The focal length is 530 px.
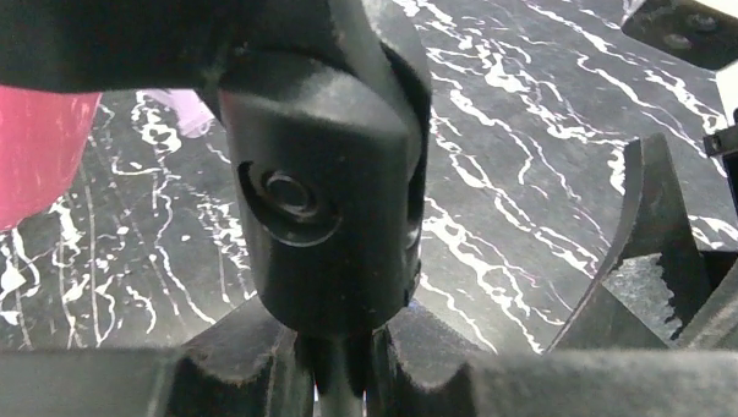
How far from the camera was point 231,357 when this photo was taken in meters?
0.074

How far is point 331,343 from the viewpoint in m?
0.088

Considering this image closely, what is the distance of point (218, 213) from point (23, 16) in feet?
1.204

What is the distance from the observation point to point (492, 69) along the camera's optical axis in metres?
0.515

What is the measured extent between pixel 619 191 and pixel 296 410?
1.341 feet

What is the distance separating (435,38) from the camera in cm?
54.0

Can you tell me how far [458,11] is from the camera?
1.869ft

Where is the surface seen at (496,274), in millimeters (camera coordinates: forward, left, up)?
(380, -90, -47)

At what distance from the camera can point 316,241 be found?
65 millimetres

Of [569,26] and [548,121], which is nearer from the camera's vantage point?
[548,121]

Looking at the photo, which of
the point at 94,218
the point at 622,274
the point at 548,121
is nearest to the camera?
the point at 622,274

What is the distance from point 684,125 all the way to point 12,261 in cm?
56.1

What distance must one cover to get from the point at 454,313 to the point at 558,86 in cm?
26.4

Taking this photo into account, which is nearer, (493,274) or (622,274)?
(622,274)

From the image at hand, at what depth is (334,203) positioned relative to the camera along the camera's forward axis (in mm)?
61

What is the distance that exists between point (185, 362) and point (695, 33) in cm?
21.1

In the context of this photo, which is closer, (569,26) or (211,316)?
(211,316)

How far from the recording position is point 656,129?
47.5 cm

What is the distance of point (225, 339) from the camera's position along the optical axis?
0.082 m

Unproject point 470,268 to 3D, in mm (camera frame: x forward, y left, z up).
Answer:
(383, -72, -43)

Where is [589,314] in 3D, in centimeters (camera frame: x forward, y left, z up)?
(21.4, -8.7, -4.2)

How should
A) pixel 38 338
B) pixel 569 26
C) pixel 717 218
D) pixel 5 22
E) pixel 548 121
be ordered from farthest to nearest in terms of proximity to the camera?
pixel 569 26 → pixel 548 121 → pixel 717 218 → pixel 38 338 → pixel 5 22
